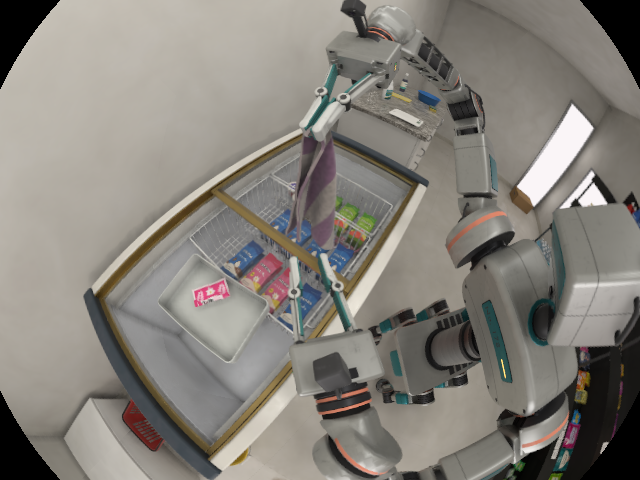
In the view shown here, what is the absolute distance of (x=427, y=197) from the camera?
213.8 cm

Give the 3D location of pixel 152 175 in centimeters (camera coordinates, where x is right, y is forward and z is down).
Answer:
(-55.7, 53.3, -21.5)

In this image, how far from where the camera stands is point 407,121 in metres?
1.117

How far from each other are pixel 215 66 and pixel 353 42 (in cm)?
54.9

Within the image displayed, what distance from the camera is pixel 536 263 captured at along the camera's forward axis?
0.292m

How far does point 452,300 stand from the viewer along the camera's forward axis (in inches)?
57.98

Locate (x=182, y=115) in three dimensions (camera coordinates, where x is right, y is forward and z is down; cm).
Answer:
(-44.2, 50.3, -40.0)

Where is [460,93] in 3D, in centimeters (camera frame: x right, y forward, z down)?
(34.1, 35.0, -35.5)

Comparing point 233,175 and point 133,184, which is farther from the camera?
point 233,175

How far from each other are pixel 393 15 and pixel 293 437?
66.37 inches

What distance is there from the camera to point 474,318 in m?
0.457

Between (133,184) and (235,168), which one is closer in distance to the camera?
(133,184)

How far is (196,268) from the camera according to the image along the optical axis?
0.543 metres

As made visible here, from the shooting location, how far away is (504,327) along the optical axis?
0.302 meters

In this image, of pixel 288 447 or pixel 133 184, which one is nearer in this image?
pixel 133 184

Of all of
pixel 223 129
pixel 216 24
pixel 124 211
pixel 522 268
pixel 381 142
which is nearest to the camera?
pixel 522 268

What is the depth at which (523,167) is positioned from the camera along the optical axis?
2401 mm

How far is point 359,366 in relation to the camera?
0.199 m

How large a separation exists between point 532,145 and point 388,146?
3388 millimetres

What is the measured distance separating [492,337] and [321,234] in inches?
18.88

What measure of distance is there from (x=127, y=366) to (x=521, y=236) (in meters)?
3.864

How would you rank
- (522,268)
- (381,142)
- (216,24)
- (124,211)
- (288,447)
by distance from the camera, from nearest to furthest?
(522,268), (216,24), (124,211), (288,447), (381,142)

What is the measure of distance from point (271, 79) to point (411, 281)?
1590mm
